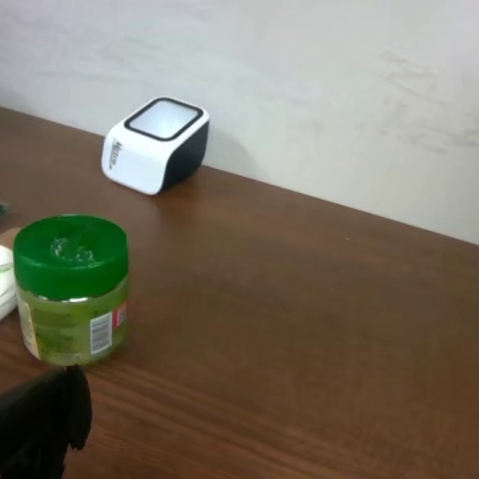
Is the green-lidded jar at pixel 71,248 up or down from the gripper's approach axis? down
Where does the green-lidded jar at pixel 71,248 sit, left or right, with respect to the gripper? left
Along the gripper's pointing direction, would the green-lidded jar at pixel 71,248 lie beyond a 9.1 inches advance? no
